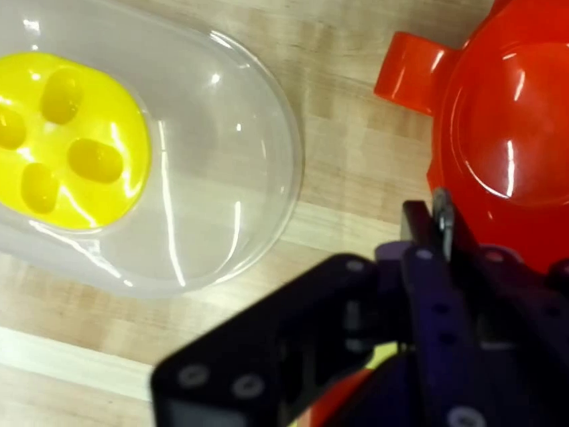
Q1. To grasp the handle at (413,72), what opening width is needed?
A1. Roughly 1.1 inches.

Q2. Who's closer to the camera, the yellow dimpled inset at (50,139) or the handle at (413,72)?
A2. The handle.

